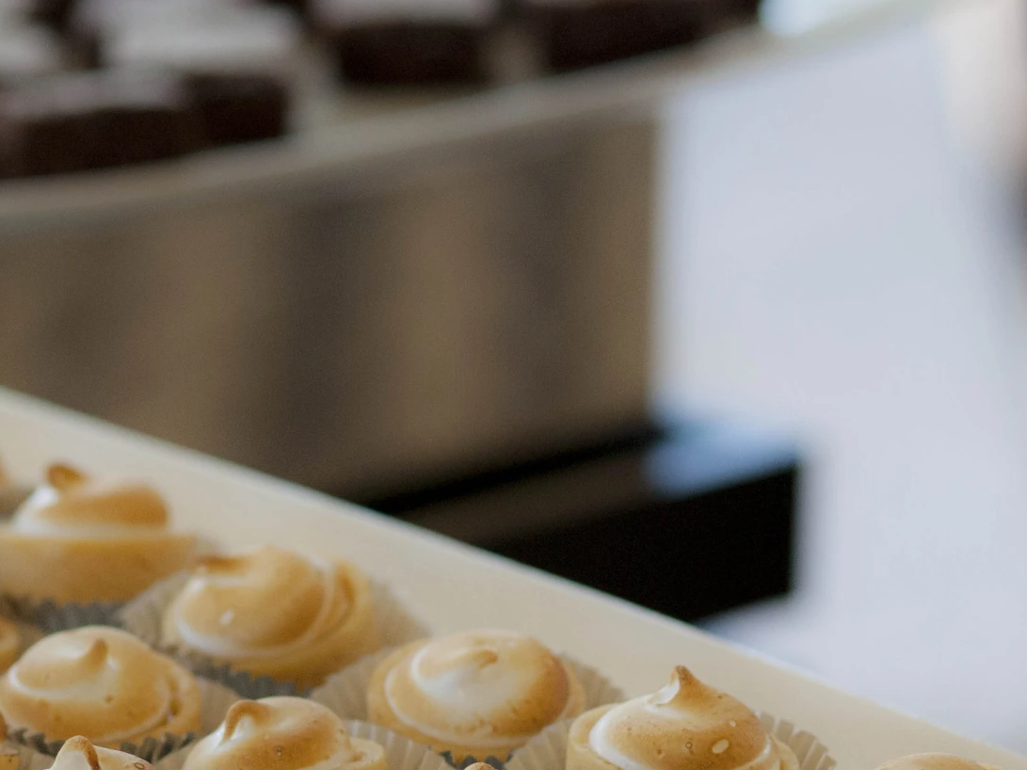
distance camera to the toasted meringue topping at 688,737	65.3 centimeters
